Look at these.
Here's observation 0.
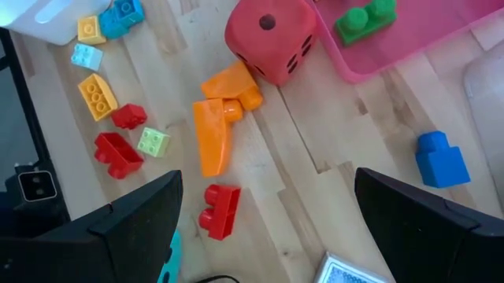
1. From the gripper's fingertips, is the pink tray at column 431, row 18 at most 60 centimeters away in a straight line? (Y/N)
Y
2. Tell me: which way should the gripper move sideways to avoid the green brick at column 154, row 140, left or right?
right
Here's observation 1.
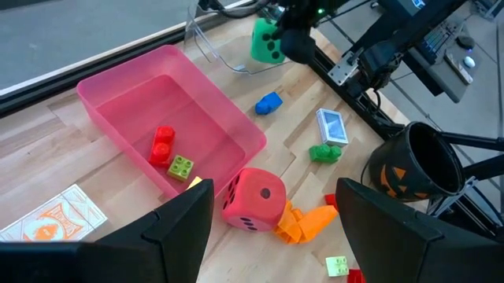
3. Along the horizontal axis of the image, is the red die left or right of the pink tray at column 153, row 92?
right
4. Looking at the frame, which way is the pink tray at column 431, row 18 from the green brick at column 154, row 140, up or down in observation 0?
up
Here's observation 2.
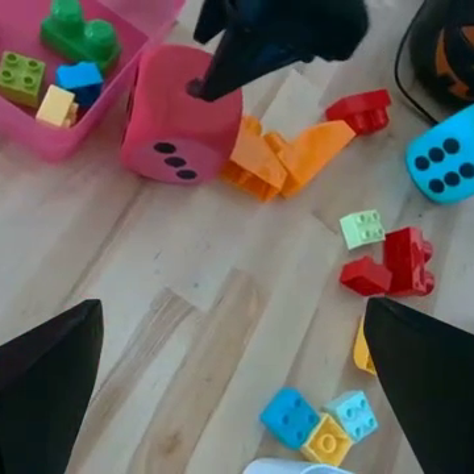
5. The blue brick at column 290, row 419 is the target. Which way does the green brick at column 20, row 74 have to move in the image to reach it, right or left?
right
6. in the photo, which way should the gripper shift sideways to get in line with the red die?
left
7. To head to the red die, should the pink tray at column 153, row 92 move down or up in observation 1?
down
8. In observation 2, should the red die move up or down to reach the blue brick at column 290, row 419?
down
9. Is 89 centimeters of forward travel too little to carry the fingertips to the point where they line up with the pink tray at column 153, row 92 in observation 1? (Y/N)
N
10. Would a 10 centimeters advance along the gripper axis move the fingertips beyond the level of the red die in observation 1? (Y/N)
N
